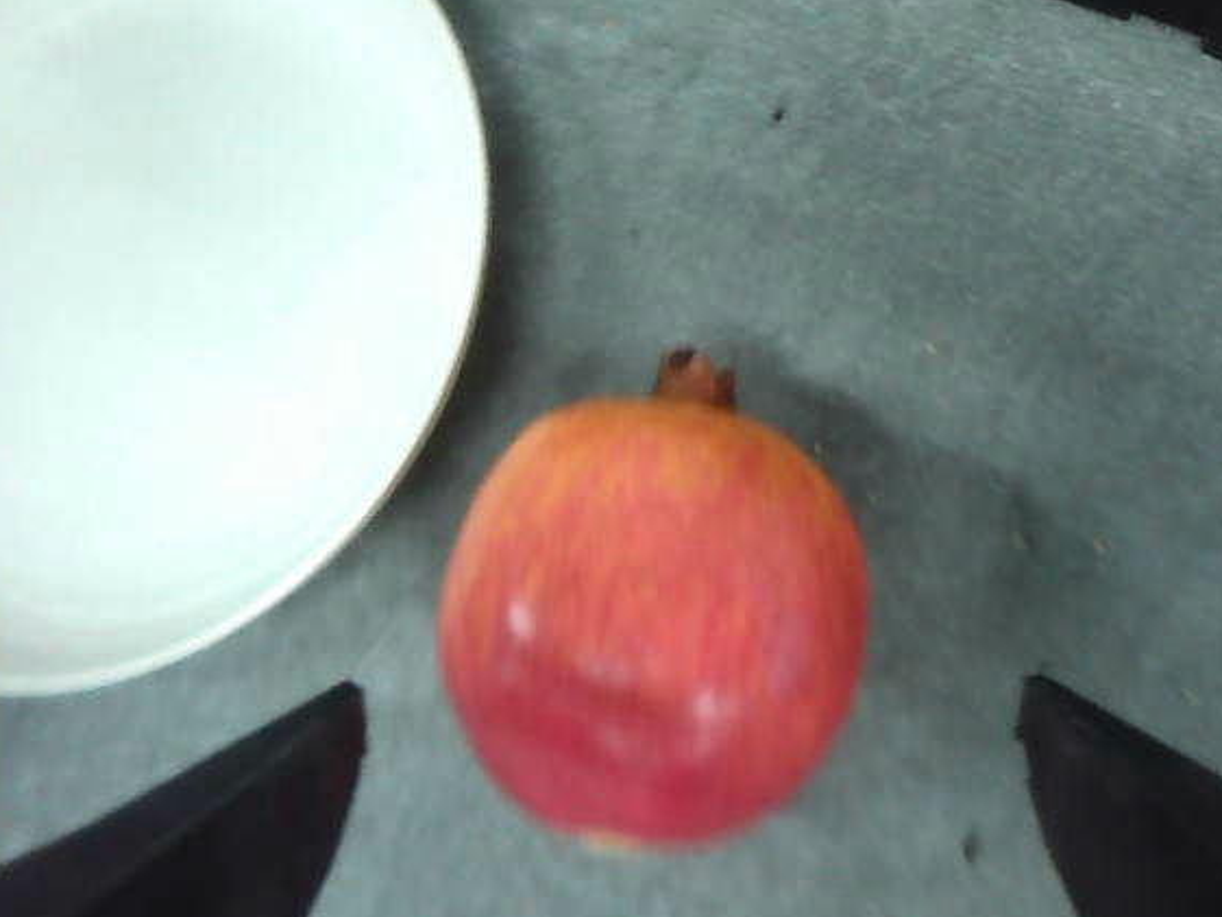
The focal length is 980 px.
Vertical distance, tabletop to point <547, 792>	2.5 inches.
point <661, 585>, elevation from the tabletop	2.9 inches.
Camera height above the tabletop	8.5 inches.
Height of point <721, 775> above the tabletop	2.6 inches.
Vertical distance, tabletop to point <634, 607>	2.9 inches.
